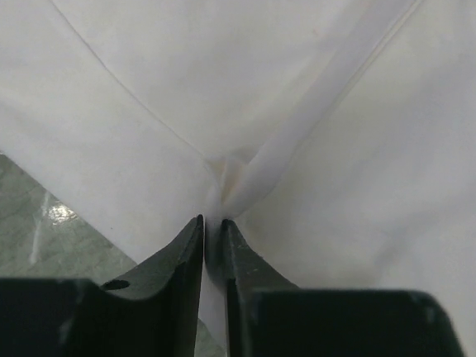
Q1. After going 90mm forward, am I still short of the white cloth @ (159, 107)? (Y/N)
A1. N.

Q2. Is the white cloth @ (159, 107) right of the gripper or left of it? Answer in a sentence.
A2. For alignment with the white cloth @ (159, 107), the direction of travel is left.

